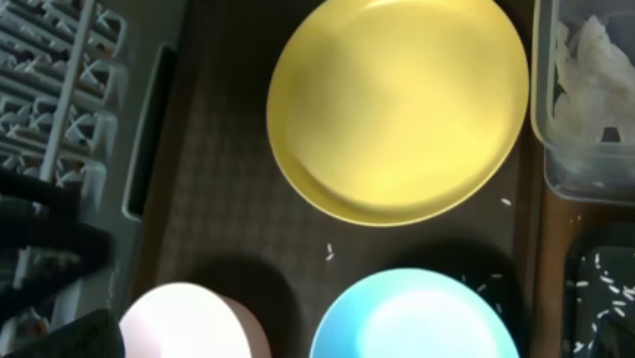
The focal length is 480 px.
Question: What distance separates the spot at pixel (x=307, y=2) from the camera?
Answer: I'd say 39.3 cm.

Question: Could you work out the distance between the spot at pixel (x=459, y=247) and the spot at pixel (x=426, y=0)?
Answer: approx 18.2 cm

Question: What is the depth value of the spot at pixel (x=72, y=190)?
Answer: 35.2 cm from the camera.

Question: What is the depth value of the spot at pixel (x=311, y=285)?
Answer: Around 33.8 cm.

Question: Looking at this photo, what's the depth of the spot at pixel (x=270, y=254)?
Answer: Depth: 35.7 cm.

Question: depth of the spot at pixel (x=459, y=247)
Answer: I'd say 30.2 cm.

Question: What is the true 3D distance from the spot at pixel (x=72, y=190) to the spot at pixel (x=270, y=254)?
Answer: Around 14.9 cm, point to point.

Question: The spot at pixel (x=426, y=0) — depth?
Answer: I'd estimate 34.6 cm.

